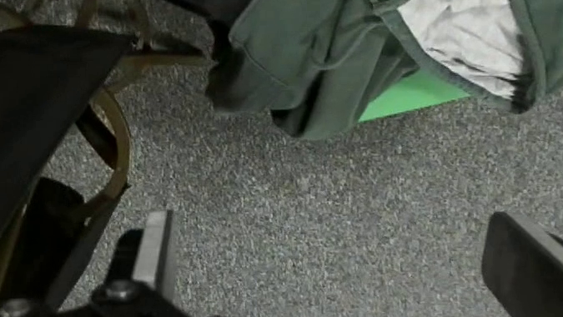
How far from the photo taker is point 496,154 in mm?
1584

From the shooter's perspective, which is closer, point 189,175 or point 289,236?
point 189,175

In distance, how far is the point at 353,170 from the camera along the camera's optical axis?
1.545m

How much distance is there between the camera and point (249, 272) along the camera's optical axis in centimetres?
167.6

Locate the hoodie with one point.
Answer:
(302, 31)

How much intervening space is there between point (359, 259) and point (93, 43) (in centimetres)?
118.7

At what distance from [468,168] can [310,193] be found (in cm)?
42.4

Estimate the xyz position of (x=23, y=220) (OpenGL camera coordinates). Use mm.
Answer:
(-328, -79, -696)

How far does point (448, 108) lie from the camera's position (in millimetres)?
1492

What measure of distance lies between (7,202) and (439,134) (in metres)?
1.222

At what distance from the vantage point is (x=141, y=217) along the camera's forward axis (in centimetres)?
153.0

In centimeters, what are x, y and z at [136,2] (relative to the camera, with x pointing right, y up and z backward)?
(-30.7, 33.1, -118.2)

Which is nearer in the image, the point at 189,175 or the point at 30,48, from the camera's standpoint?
the point at 30,48

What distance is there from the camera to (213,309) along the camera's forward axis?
1.730m

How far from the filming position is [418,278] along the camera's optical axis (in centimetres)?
177.3

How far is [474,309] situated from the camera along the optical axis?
1871 mm

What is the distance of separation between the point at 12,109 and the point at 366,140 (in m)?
1.053

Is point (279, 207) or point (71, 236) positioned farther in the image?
point (279, 207)
